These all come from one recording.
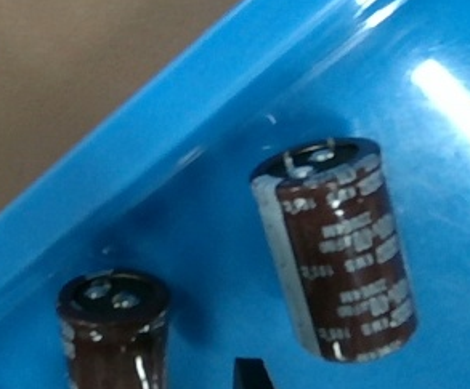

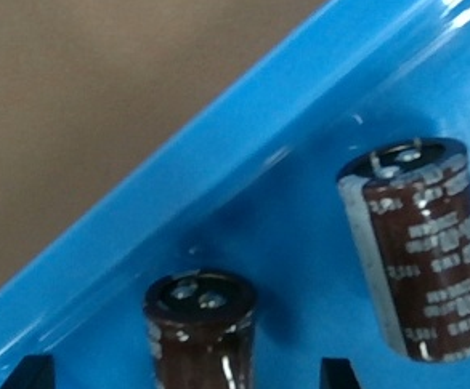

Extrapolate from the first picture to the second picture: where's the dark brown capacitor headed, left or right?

right

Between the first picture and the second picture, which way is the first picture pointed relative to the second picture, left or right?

right

